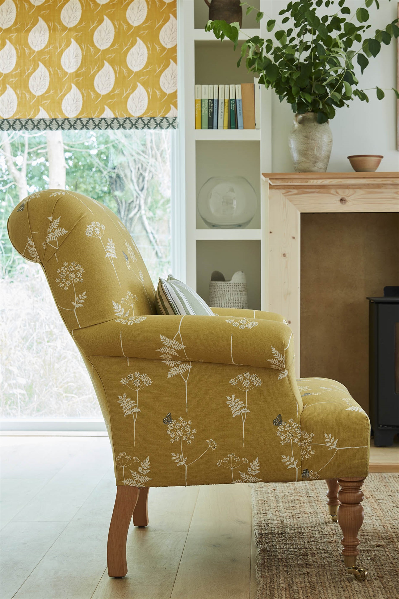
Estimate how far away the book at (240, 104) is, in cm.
293.4
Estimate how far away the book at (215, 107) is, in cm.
293.8
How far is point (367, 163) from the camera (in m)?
2.738
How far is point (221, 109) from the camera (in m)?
2.941
